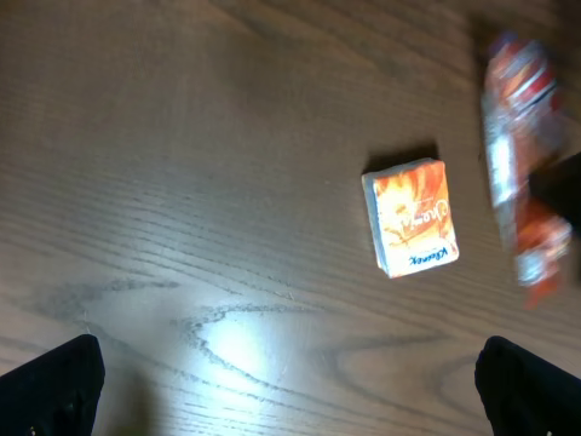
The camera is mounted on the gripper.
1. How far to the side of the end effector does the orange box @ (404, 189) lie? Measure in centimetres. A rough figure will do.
8 cm to the right or so.
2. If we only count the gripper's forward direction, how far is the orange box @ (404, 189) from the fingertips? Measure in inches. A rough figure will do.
Roughly 7 in ahead of the tips.
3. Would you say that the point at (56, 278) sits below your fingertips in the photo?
No.
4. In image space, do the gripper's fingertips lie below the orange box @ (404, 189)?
Yes.
